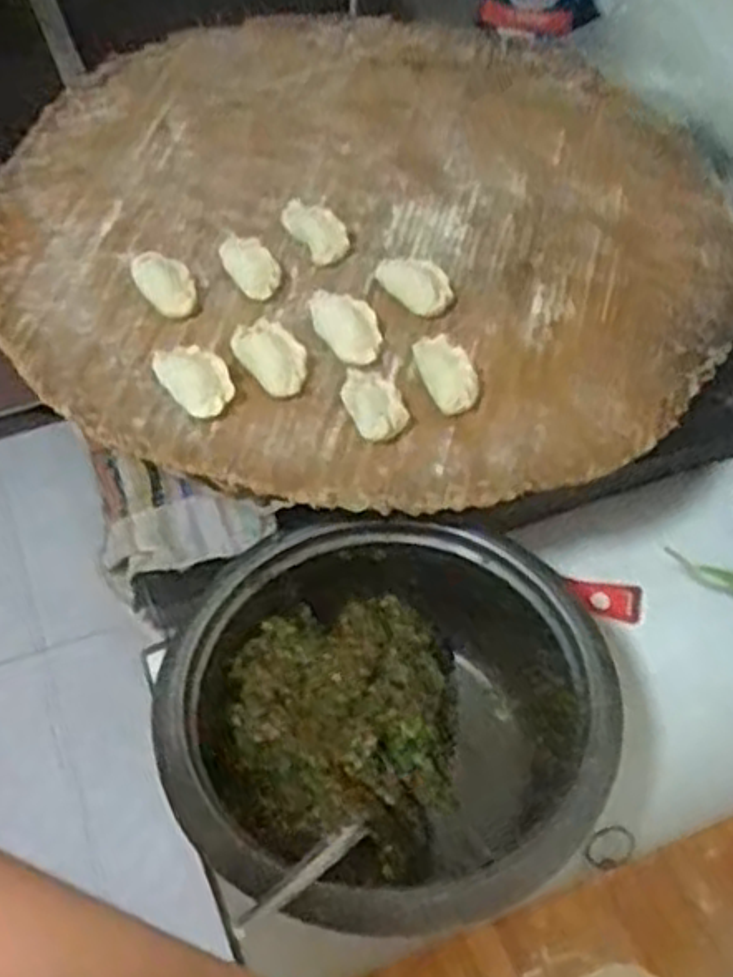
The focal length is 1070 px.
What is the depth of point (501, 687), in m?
0.577
